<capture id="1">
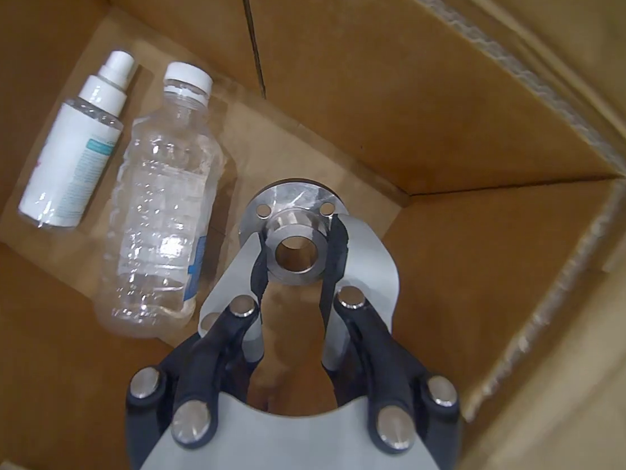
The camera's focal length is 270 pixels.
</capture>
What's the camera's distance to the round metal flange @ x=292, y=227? About 12.5 cm.
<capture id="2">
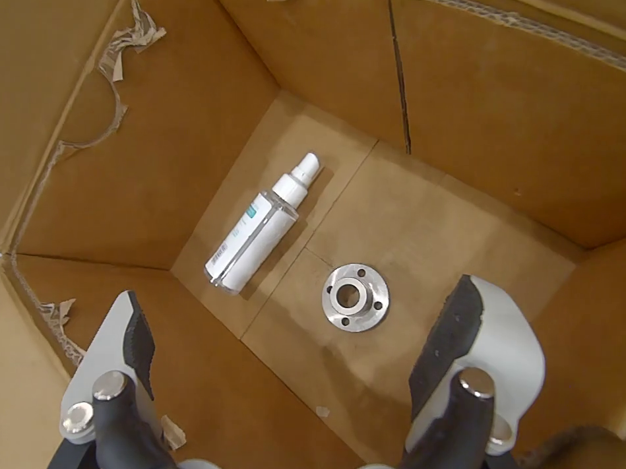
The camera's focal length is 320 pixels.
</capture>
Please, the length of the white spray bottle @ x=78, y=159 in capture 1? Looks like 13.5 cm.
